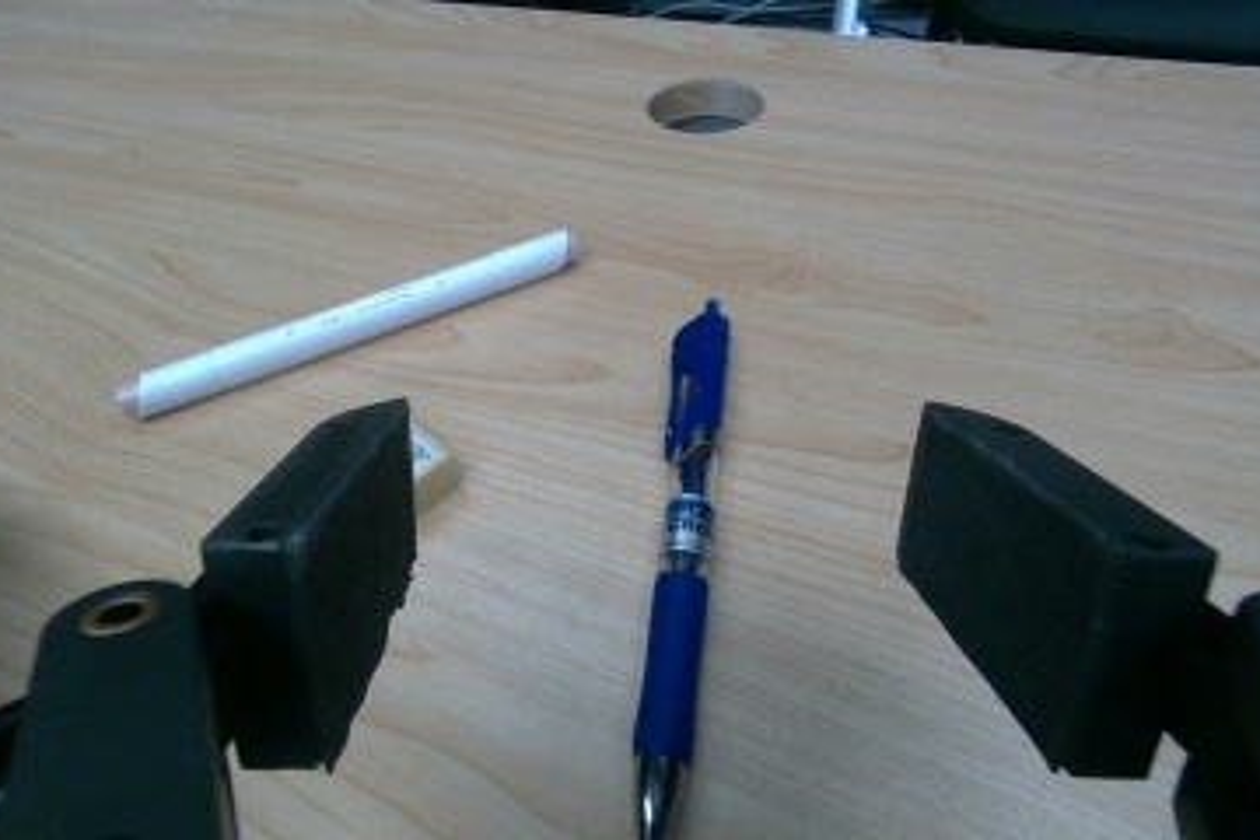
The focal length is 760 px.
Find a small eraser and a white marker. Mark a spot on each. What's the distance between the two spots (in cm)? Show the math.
Small eraser: pixel (439, 467), depth ≈ 18.9 cm
White marker: pixel (397, 306), depth ≈ 23.6 cm
Gap in the image plane ≈ 5.2 cm
Depth gap = 23.6 - 18.9 = 4.7 cm
Distance = √(gap in the image plane² + depth gap²) = √(5.2² + 4.7²) = 7.0 cm
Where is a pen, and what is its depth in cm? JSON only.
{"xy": [701, 344], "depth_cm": 21.1}
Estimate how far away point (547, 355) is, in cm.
22.8
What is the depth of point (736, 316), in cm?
23.3
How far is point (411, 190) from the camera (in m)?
0.30
